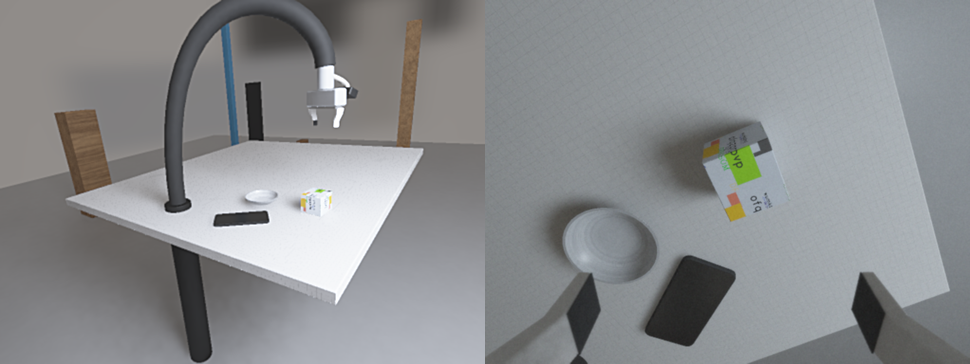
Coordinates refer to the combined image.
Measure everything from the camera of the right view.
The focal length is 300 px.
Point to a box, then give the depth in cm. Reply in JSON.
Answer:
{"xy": [745, 172], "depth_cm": 28.5}

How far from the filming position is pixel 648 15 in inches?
10.85

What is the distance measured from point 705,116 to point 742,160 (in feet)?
0.24

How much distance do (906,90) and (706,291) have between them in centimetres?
89.5

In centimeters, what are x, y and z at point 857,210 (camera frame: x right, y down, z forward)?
(15.9, 3.5, 37.4)

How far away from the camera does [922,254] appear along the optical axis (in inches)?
16.06

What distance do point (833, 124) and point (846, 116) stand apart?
1.5 centimetres

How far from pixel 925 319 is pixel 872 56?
154.3cm

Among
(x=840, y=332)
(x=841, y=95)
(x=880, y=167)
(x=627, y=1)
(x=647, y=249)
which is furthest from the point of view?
(x=840, y=332)

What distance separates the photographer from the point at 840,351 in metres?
1.48

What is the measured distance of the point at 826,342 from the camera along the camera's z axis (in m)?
1.45

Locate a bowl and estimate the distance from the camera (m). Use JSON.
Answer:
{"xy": [611, 246], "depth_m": 0.381}

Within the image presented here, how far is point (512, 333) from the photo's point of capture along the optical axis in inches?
17.68

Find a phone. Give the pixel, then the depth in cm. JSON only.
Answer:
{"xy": [689, 300], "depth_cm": 42.0}

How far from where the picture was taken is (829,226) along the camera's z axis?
15.11 inches

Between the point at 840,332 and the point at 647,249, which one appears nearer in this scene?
the point at 647,249

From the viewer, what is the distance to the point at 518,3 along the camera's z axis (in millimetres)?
268

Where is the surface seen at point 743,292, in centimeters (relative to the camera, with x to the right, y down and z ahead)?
(2.3, 15.6, 42.8)

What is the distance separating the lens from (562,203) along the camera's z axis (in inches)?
14.06

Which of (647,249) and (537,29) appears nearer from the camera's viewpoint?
(537,29)
